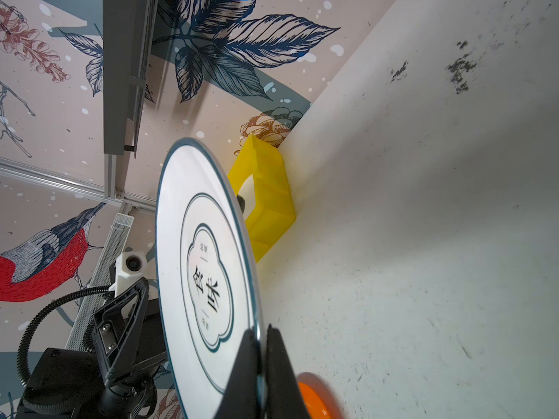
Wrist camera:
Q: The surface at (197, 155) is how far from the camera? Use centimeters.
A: That's 12.8 cm.
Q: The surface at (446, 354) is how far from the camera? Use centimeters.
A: That's 22.7 cm.
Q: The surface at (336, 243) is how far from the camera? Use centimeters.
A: That's 37.7 cm.
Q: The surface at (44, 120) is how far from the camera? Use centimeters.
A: That's 58.1 cm.
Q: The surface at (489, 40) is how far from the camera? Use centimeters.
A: That's 26.6 cm.
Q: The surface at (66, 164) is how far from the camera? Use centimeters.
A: That's 70.7 cm.
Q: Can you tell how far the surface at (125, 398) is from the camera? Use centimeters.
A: Depth: 26.3 cm.
